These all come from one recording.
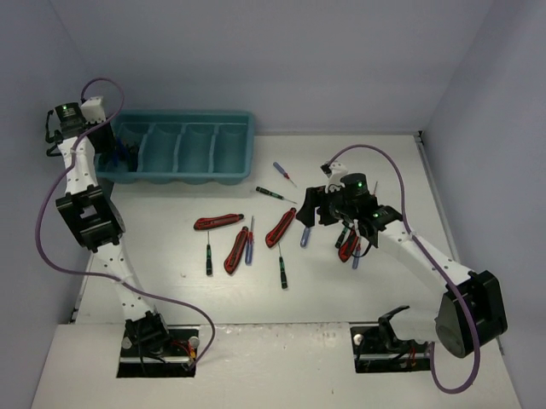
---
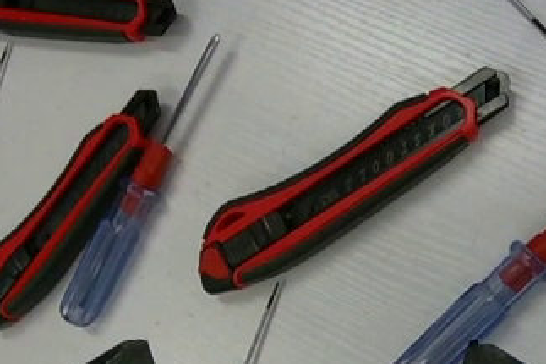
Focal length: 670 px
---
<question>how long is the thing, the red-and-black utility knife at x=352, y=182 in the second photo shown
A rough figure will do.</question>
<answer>16cm.</answer>
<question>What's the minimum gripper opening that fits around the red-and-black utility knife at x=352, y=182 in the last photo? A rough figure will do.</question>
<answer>3cm.</answer>
